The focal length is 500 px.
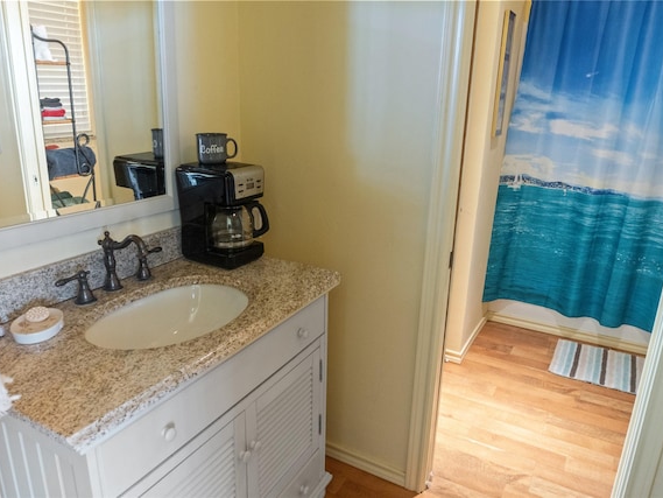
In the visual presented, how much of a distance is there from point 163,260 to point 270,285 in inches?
16.0

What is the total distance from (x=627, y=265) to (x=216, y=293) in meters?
2.43

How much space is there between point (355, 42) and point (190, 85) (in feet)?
1.85

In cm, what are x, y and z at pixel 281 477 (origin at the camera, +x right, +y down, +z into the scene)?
(-15, 70, 154)

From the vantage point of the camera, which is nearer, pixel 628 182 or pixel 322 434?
pixel 322 434

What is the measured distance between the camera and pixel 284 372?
146cm

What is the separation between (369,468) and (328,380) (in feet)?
1.29

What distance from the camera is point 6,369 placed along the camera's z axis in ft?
3.29

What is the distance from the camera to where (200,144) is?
1.57 metres

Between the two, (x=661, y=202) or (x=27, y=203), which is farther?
(x=661, y=202)

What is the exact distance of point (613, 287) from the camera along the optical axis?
2947 millimetres

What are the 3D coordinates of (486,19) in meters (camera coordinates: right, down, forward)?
(0.72, -1.07, 2.35)

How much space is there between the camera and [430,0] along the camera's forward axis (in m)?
1.49

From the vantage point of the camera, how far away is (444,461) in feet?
6.97

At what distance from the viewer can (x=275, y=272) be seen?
5.23 feet

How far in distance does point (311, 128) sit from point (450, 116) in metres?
0.50

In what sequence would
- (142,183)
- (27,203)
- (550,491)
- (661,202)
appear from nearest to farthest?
(27,203) < (142,183) < (550,491) < (661,202)

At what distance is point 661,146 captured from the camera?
2692 millimetres

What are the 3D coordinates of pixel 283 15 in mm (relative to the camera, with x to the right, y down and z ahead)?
(-164, -797, 1714)

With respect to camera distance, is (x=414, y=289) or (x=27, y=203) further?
(x=414, y=289)

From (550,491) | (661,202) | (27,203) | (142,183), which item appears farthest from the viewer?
(661,202)

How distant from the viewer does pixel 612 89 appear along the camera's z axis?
2.73 m

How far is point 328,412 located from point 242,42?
58.2 inches
